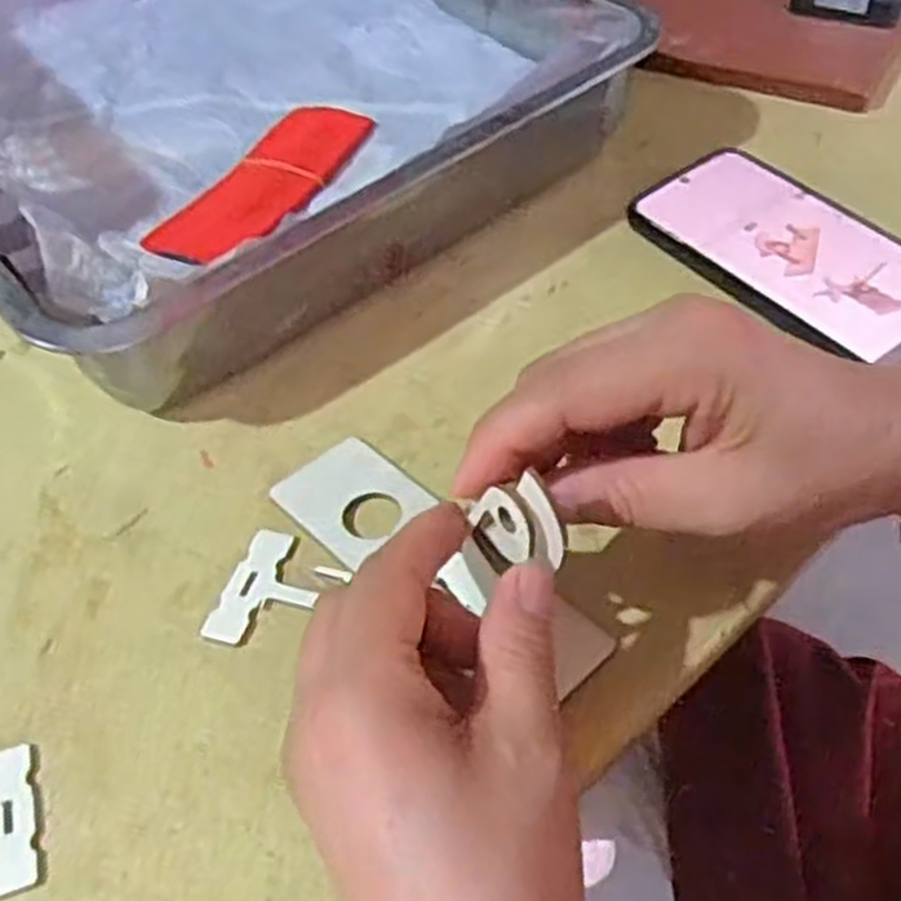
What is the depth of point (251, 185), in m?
0.52
